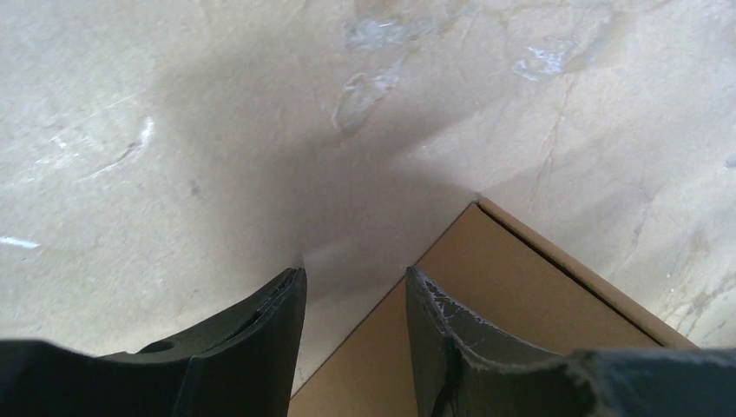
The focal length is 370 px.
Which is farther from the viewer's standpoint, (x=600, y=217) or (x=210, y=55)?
(x=600, y=217)

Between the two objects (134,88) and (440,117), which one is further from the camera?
(440,117)

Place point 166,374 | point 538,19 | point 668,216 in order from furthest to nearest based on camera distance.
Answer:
point 668,216
point 538,19
point 166,374

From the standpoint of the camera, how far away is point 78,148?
10.8cm

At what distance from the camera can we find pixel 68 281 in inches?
4.85

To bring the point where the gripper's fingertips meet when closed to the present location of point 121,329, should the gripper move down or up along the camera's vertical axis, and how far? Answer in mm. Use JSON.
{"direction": "down", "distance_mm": 19}

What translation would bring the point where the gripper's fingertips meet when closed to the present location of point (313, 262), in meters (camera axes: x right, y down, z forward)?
(-0.017, -0.004, 0.004)

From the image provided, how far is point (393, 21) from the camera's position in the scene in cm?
12.2

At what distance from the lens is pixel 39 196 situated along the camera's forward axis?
0.361ft

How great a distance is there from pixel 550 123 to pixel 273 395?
149 millimetres

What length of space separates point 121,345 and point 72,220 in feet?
0.175

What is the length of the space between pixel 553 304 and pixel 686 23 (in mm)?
141

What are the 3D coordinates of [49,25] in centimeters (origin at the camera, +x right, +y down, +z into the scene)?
(-8.3, -4.8, 9.5)

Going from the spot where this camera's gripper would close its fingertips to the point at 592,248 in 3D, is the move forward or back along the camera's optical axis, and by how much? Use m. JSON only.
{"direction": "forward", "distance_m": 0.061}

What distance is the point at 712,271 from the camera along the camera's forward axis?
0.269m

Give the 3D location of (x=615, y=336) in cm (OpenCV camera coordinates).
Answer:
(7.5, 3.8, 11.4)

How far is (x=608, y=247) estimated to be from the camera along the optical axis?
214 mm

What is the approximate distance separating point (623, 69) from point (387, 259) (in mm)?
133

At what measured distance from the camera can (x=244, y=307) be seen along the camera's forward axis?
97 millimetres

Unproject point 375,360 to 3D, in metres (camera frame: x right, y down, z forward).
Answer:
(0.001, 0.064, 0.159)

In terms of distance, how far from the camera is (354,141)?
0.444 ft

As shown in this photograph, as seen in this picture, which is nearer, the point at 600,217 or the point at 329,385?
the point at 329,385

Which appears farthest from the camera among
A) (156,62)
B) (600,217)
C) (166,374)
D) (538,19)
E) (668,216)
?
(668,216)

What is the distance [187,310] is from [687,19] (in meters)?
0.242

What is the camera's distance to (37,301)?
4.84 inches

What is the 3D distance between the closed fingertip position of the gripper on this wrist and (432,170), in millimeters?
53
